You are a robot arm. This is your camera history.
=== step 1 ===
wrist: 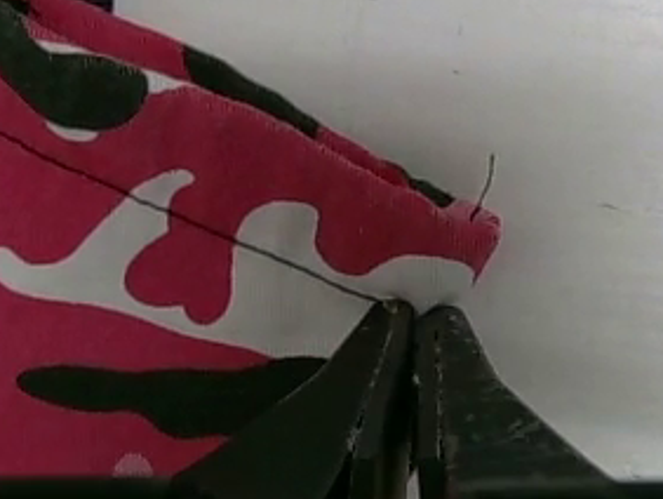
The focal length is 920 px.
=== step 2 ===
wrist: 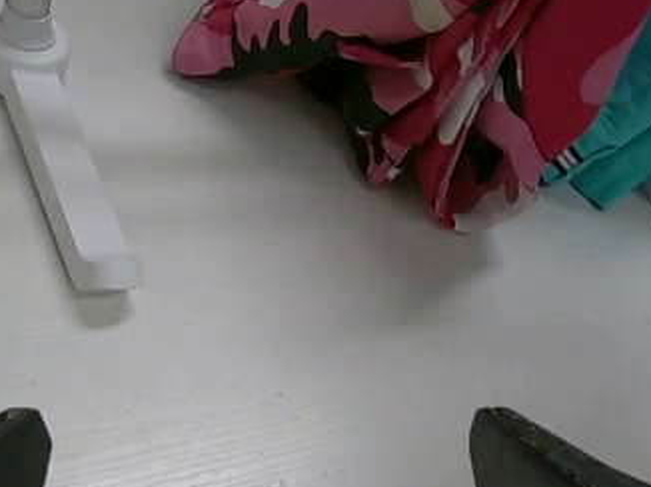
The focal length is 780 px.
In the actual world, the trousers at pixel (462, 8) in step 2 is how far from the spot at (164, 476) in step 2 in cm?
They're about 29cm apart.
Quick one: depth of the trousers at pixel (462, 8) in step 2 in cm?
The depth is 44cm.
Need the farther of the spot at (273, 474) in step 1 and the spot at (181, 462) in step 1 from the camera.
The spot at (181, 462) in step 1 is the farther one.
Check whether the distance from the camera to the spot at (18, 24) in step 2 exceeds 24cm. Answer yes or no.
yes
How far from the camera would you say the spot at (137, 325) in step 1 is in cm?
The spot at (137, 325) in step 1 sits about 16cm away.
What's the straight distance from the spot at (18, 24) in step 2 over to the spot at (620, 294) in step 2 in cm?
About 44cm.
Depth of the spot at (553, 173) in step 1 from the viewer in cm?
Roughly 14cm.
